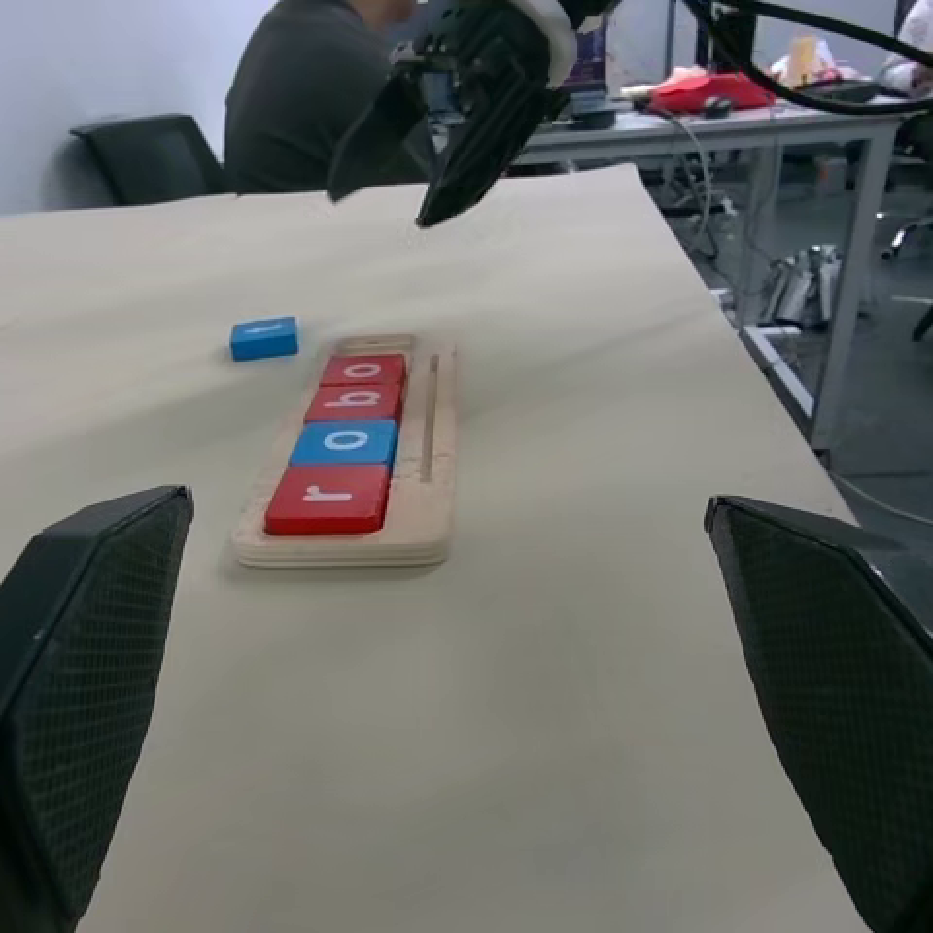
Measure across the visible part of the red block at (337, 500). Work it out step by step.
Physical size: about 3.5 cm
Endpoints: (273, 500), (385, 500)
Size in the image = 385 - 273 = 112 px
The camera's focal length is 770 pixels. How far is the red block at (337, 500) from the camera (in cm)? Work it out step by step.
Depth = focal length * physical size / size in the image = 770 * 3.5 / 112 = 24.1 cm
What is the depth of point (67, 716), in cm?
6.6
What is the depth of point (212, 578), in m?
0.231
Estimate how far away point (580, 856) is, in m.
0.138
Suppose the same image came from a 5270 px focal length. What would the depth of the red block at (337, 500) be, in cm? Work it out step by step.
Depth = focal length * physical size / size in the image = 5270 * 3.5 / 112 = 164.7 cm
